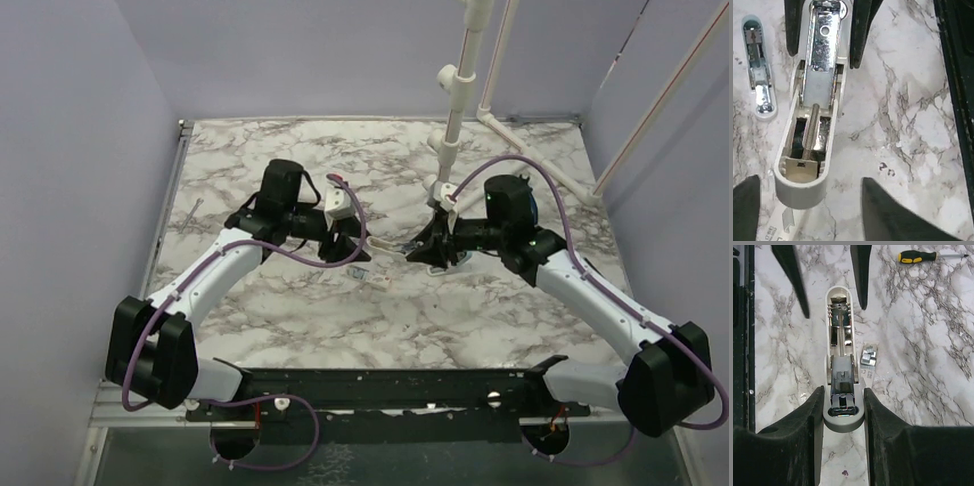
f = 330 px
Pixel (921, 144) — depth? In cm, please. Round it.
Roughly 39 cm

Pixel (800, 21) — depth? In cm, please. Round it.
Roughly 17 cm

Pixel (803, 197) — depth? In cm, please. Round it.
Roughly 13 cm

Pixel (800, 63) — depth? In cm, please. Round it.
Roughly 18 cm

Pixel (748, 75) — depth? In cm, please. Round it.
Roughly 38 cm

Pixel (740, 132) — depth? In cm, please. Round it.
Roughly 36 cm

So how far away from us is pixel (887, 154) in this picture? In cm, please. Round it.
Roughly 38 cm

